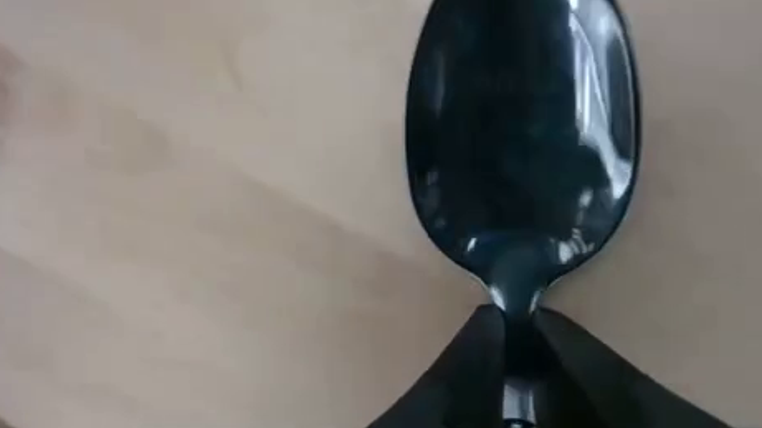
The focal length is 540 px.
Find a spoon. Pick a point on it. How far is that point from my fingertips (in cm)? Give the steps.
Where the fingertips would meet: pixel (508, 328), depth ≈ 10.9 cm
Spoon: pixel (523, 90), depth ≈ 9.9 cm
Forward = object depth − fingertip depth = 9.9 − 10.9 = -1.0 cm
Right of the fingertips ≈ 0.2 cm
Down from the fingertips ≈ -4.6 cm
Distance = √(forward² + right² + down²) = √((-1.0)² + 0.2² + (-4.6)²) = 4.7 cm
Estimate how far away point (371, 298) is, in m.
0.114
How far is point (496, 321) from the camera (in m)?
0.095
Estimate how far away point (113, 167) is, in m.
0.121
